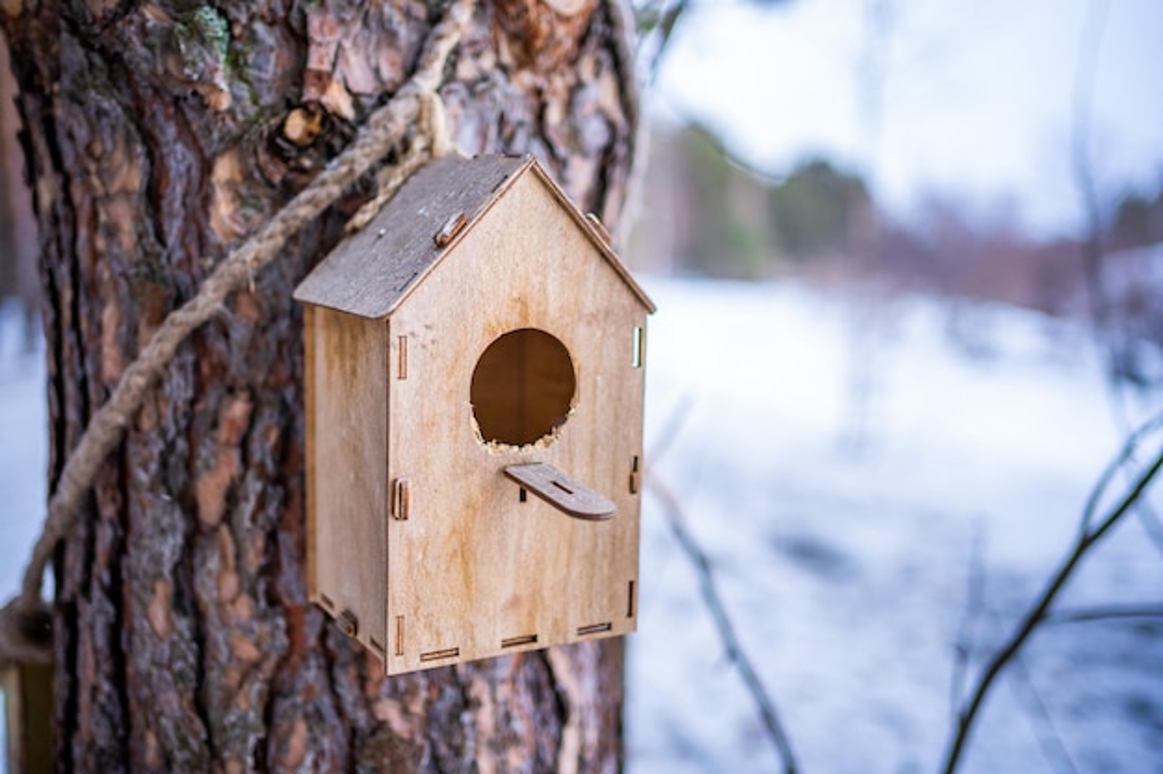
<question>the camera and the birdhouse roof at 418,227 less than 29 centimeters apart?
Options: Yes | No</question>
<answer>No</answer>
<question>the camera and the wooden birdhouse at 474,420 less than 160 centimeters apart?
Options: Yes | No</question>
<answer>Yes</answer>
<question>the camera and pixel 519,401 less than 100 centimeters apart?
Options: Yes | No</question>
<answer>Yes</answer>
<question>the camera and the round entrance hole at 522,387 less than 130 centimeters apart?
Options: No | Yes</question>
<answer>Yes</answer>
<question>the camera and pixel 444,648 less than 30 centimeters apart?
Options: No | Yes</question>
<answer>No</answer>
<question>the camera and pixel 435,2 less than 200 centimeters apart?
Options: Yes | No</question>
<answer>Yes</answer>
